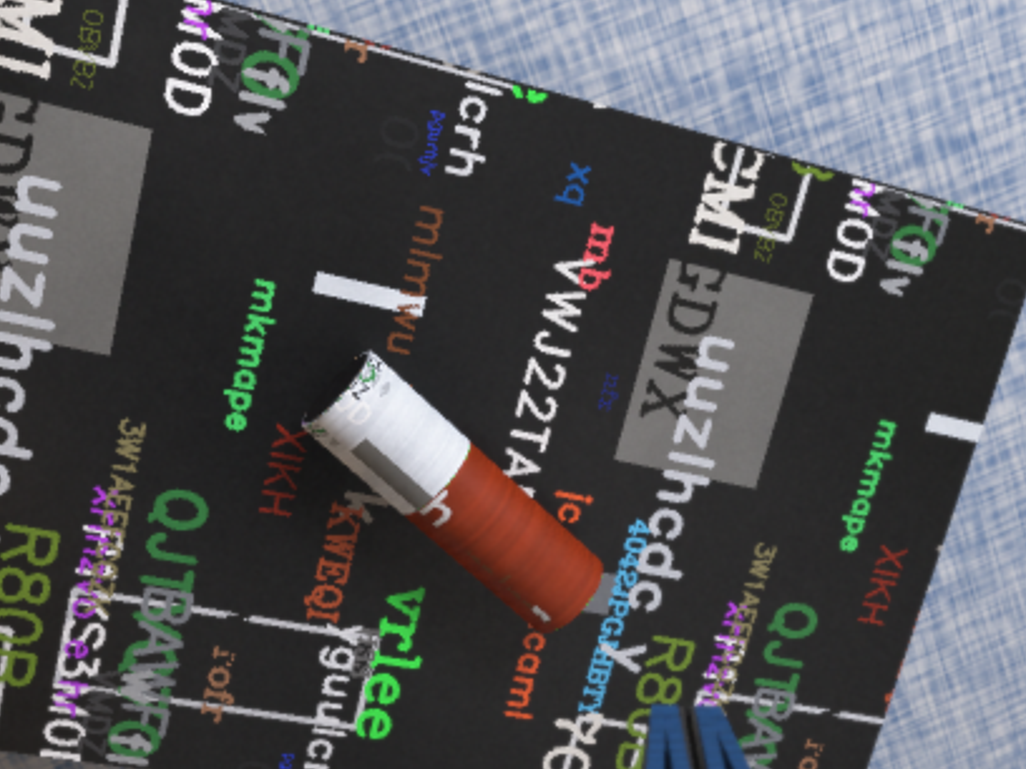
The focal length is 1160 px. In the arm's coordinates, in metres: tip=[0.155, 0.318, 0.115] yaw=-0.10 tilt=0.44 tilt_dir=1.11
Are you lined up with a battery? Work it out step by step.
Battery: at (453, 493)
Where the gripper would land: (497, 473)
Gap right in the image ≈ -0.011 m
Gap up in the image ≈ -0.002 m
Image right, in the arm's axes = (cos(yaw), sin(yaw)) = (cos(-0.10), sin(-0.10)) = (0.995, -0.100)
Image up, in the arm's axes = (-sin(yaw), cos(yaw)) = (0.100, 0.995)
Move = gap right × image right + gap up × image up = -0.011 × (0.995, -0.100) + (-0.002) × (0.100, 0.995) = (-0.011, -0.001) m
New position = tip + move = (0.155, 0.318) + (-0.011, -0.001) = (0.144, 0.317) m
Distance to move = √((-0.011)² + (-0.001)²) = 0.011 m
Lined up (within 0.02 m)? 0.011 < 0.02, so yes
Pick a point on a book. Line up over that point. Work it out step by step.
Book: at (519, 287)
Where the gripper would land: (497, 473)
Gap right in the image ≈ 0.006 m
Gap up in the image ≈ 0.038 m
Image right, in the arm's axes = (cos(yaw), sin(yaw)) = (cos(-0.10), sin(-0.10)) = (0.995, -0.100)
Image up, in the arm's axes = (-sin(yaw), cos(yaw)) = (0.100, 0.995)
Move = gap right × image right + gap up × image up = 0.006 × (0.995, -0.100) + 0.038 × (0.100, 0.995) = (0.010, 0.037) m
New position = tip + move = (0.155, 0.318) + (0.010, 0.037) = (0.165, 0.355) m
Distance to move = √(0.010² + 0.037²) = 0.038 m
Already lined up (within 0.02 m)? 0.038 ≥ 0.02, so no
